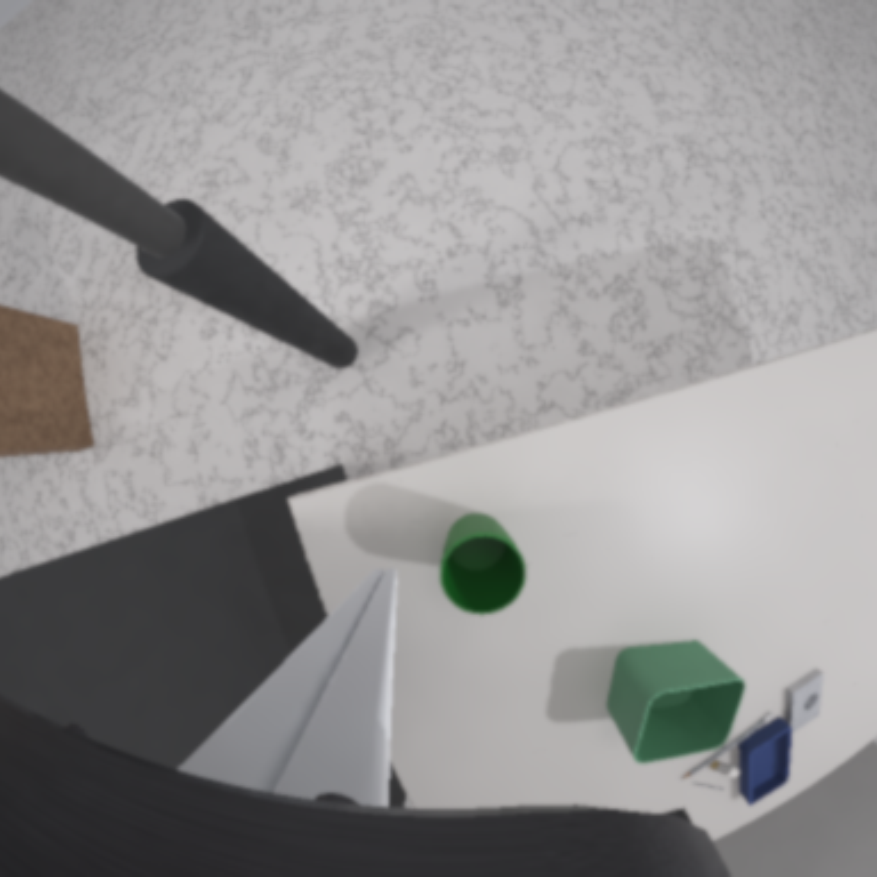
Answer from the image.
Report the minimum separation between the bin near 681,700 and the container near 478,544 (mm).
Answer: 157 mm
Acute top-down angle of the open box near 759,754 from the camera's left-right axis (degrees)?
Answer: 70 degrees
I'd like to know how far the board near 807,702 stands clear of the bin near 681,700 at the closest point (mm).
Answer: 155 mm
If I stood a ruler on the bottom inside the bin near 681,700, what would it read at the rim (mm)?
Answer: 85 mm
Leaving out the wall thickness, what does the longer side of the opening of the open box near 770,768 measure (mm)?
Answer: 117 mm
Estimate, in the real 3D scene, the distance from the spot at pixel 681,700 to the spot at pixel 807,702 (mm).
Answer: 221 mm
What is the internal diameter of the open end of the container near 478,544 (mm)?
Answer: 55 mm
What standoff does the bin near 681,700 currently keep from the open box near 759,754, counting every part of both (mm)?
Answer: 135 mm
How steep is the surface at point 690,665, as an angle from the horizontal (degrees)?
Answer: 90 degrees
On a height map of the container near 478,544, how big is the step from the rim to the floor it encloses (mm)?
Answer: 86 mm
